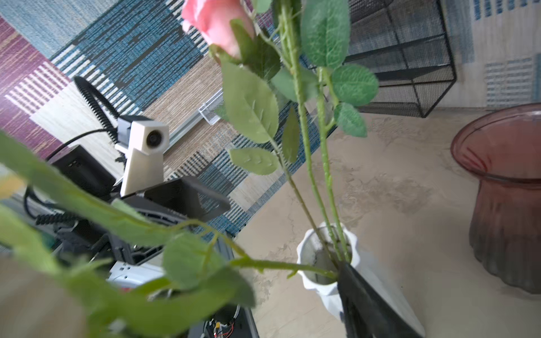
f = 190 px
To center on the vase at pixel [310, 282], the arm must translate right.
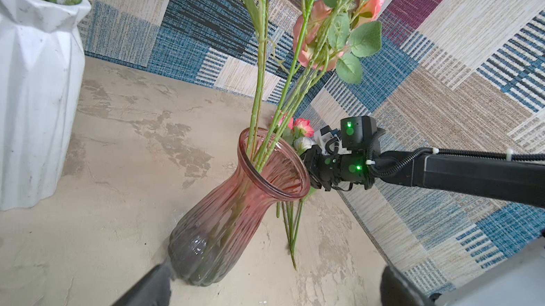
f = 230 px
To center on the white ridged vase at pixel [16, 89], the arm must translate left.
